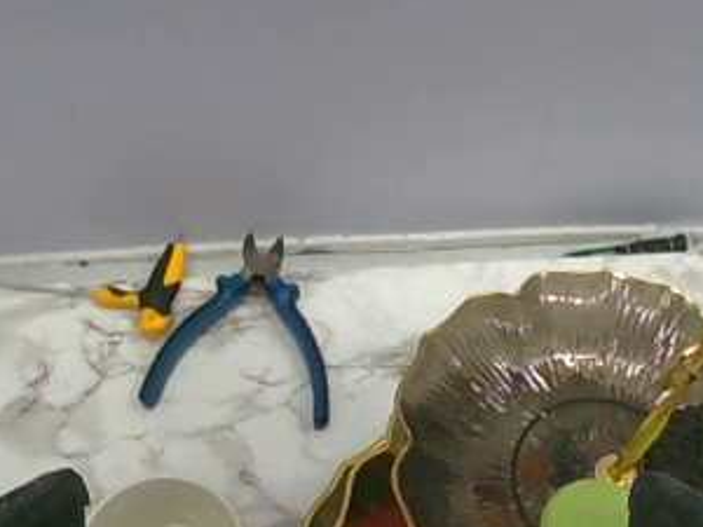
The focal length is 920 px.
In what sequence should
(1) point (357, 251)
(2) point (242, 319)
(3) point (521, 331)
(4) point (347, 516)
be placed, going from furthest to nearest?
1. (1) point (357, 251)
2. (2) point (242, 319)
3. (4) point (347, 516)
4. (3) point (521, 331)

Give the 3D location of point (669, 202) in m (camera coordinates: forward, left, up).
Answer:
(0.705, -0.244, 0.046)

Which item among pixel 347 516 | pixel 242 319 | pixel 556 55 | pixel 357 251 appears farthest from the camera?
pixel 357 251

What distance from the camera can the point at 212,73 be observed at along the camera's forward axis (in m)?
0.561

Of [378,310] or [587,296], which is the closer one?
[587,296]

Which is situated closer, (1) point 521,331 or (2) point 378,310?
(1) point 521,331

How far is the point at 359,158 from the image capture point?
2.074 ft

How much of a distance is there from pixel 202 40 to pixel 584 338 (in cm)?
29.8

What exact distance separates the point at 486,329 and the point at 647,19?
0.298 m

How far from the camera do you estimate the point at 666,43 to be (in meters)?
0.577

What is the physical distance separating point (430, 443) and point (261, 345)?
0.322 m

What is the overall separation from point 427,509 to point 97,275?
0.417 m

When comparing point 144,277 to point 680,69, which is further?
point 144,277

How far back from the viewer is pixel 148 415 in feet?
1.955

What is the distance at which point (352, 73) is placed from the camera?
0.574m

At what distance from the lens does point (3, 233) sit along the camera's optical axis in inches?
25.63

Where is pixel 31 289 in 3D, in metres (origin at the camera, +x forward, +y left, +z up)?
(0.649, 0.221, -0.019)

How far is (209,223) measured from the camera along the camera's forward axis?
2.189 feet

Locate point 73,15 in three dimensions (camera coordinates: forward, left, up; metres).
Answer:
(0.521, 0.149, 0.132)

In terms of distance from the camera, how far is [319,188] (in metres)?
0.651

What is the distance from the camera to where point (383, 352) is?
0.635m

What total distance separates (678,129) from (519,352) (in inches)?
14.06

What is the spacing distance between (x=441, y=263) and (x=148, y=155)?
22.2cm
